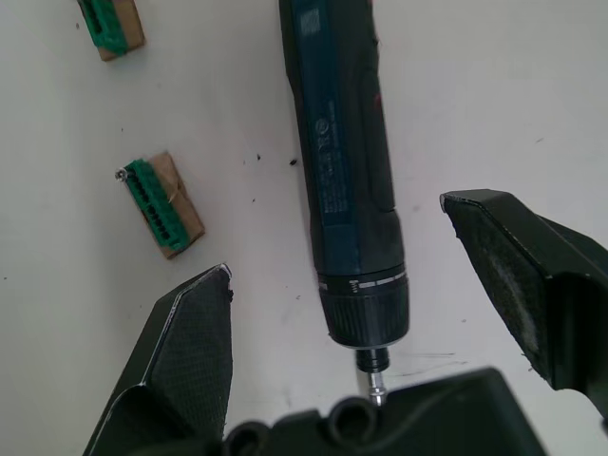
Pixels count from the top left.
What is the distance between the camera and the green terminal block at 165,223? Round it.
17 centimeters

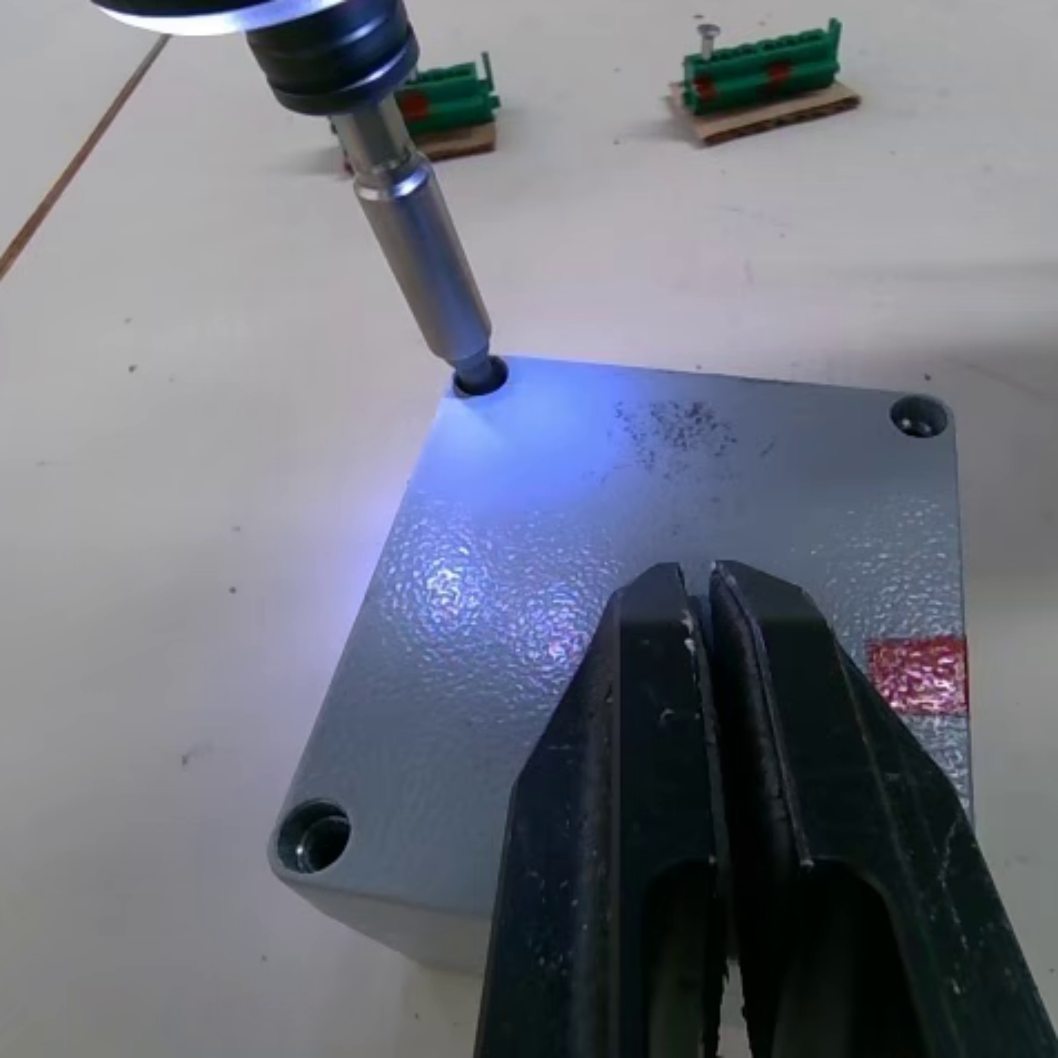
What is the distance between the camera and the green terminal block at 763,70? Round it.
25 centimeters

